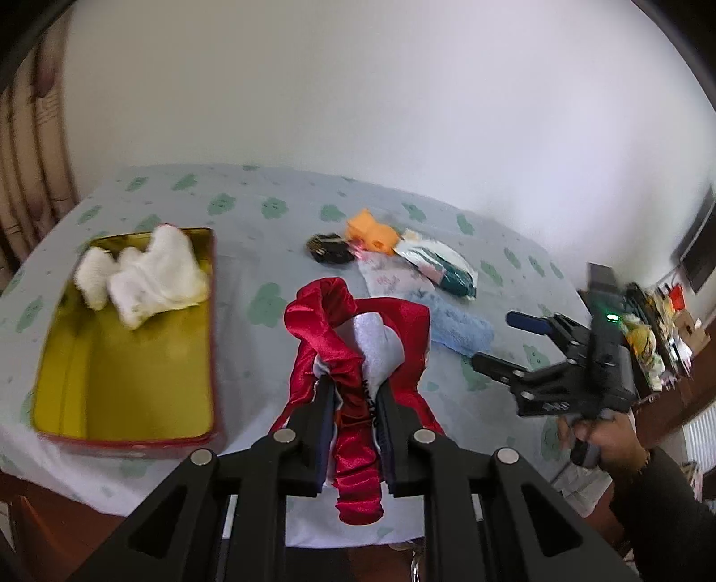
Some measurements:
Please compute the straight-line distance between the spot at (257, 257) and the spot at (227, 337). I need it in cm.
13.0 cm or so.
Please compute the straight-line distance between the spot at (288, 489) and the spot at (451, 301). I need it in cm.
34.9 cm or so.
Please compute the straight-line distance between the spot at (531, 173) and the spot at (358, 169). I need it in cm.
42.4 cm or so.
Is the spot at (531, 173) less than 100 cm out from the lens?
yes
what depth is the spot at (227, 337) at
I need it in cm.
Maybe 25.1 cm.
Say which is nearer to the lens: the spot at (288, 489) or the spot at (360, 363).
Pretty sure it's the spot at (288, 489).
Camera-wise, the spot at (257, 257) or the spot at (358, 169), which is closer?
Pretty sure it's the spot at (257, 257).
